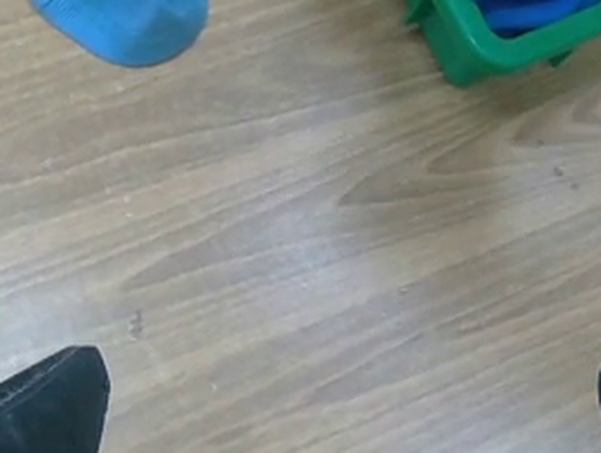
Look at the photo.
please estimate depth for the surface at (160, 282)
Round it.
Answer: 0.37 m.
i need the depth for the surface at (156, 156)
Round it.
Answer: 0.38 m.
I'm wondering how far the surface at (145, 384) is from the surface at (138, 271). Round it.
Answer: 0.05 m.
depth from camera for the surface at (413, 210)
Round it.
Answer: 0.40 m.
What's the camera's distance to the surface at (138, 271)? Round it.
Answer: 0.37 m.
Compute the norm of the vector from the surface at (413, 210) to the surface at (160, 282). Round it.
Answer: 0.12 m.
From the camera, how far is the surface at (145, 384)? Round it.
Answer: 0.36 m.
Can you tell how far the surface at (61, 300) is from the camera? Round it.
Answer: 0.36 m.
